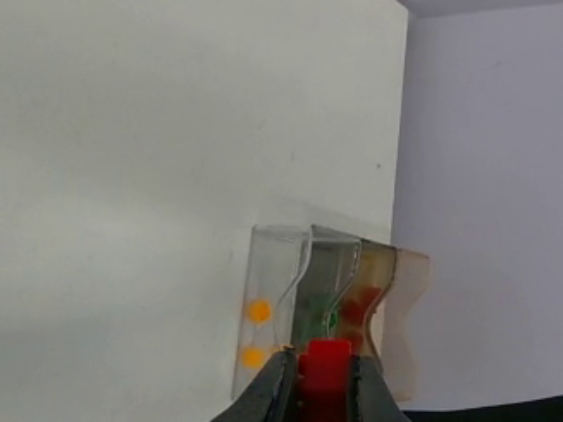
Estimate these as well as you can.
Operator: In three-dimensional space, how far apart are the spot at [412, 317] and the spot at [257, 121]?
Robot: 0.355 m
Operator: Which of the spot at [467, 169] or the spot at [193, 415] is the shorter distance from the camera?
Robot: the spot at [193, 415]
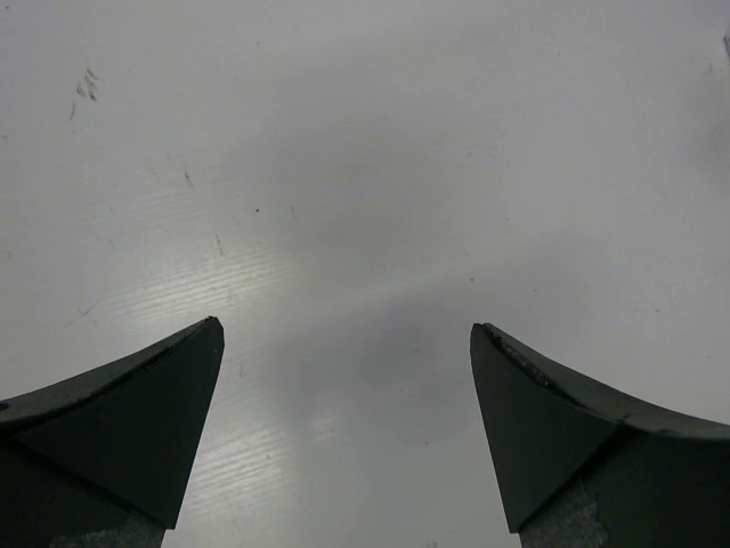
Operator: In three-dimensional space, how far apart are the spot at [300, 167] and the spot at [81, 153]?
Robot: 0.170 m
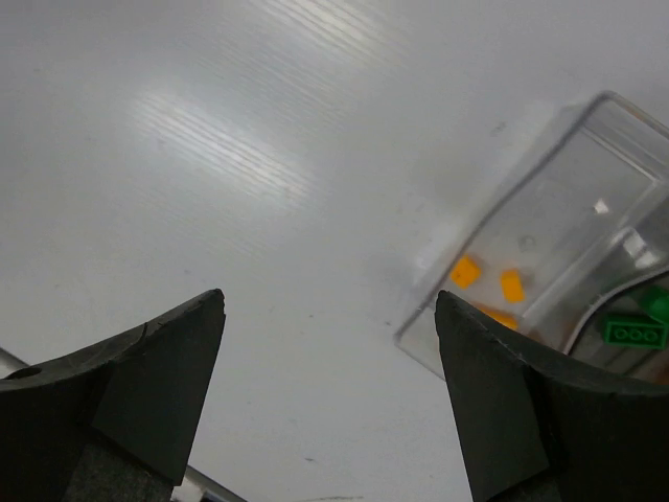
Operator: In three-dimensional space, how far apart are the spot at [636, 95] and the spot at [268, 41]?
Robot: 0.216 m
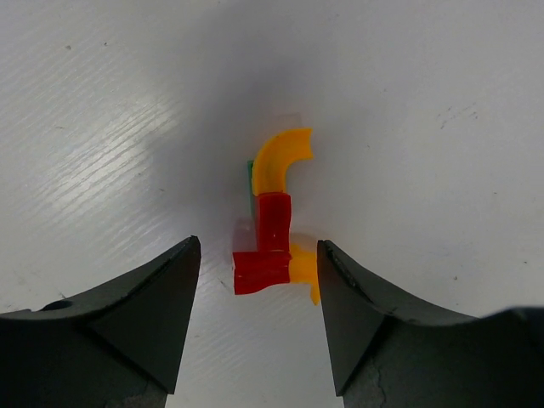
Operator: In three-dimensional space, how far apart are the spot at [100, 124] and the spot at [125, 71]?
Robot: 0.028 m
